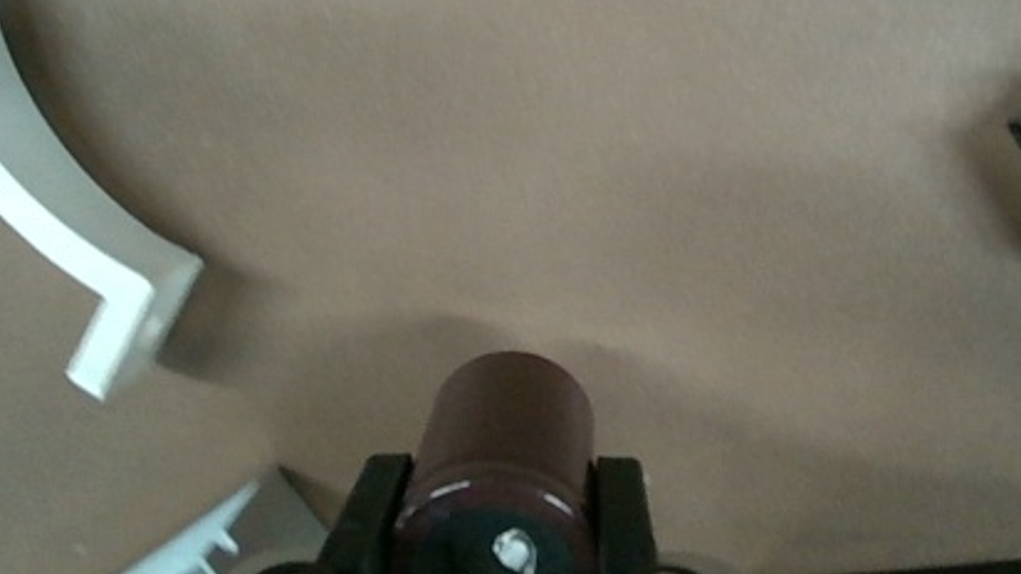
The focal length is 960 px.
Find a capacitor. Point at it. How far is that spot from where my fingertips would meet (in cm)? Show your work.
Where the fingertips would meet: pixel (501, 548), depth ≈ 16.4 cm
Capacitor: pixel (503, 434), depth ≈ 13.9 cm
Forward = object depth - fingertip depth = 13.9 - 16.4 = -2.5 cm
Right of the fingertips ≈ 0.2 cm
Down from the fingertips ≈ -2.6 cm
Straight-line distance = sqrt(forward^2 + right^2 + down^2) = sqrt((-2.5)^2 + 0.2^2 + (-2.6)^2) = 3.6 cm
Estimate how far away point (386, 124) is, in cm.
18.7
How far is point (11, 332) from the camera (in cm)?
19.5
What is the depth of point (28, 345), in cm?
19.5
